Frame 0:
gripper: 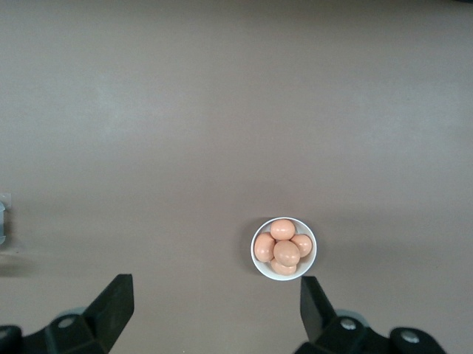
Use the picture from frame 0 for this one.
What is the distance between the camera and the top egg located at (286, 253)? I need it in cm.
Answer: 49.5 centimeters
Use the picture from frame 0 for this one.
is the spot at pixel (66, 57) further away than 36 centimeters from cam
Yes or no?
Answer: yes
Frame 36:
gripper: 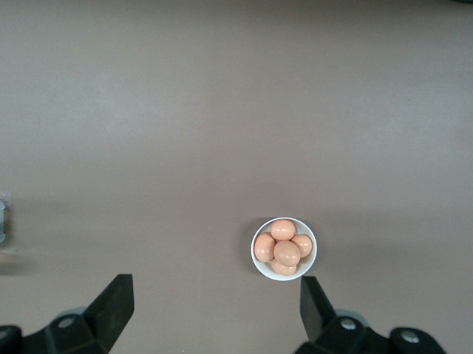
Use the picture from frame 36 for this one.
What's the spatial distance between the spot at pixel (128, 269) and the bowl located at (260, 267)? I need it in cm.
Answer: 26.3 centimeters
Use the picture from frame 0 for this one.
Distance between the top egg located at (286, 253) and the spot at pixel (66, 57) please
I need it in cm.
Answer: 53.6 centimeters
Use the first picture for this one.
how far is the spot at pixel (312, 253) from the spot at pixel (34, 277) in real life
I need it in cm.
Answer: 55.0 centimeters
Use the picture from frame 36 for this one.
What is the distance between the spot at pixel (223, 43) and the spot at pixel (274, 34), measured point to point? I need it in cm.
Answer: 9.7 centimeters
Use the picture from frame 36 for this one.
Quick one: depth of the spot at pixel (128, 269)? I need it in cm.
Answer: 56.5 centimeters
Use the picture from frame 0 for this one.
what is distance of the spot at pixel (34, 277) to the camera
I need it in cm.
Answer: 56.7 centimeters
